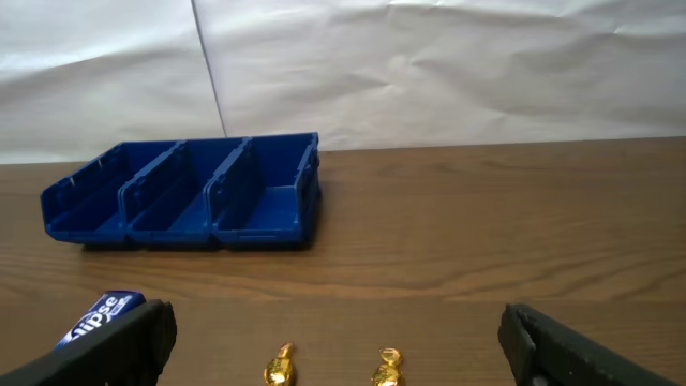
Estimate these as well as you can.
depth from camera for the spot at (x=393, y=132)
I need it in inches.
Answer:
about 23.1 inches
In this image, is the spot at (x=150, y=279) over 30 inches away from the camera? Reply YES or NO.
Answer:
NO
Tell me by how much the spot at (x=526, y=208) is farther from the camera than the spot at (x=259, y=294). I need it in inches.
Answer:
about 3.4 inches
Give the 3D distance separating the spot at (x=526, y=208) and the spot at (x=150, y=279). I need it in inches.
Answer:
about 17.2 inches
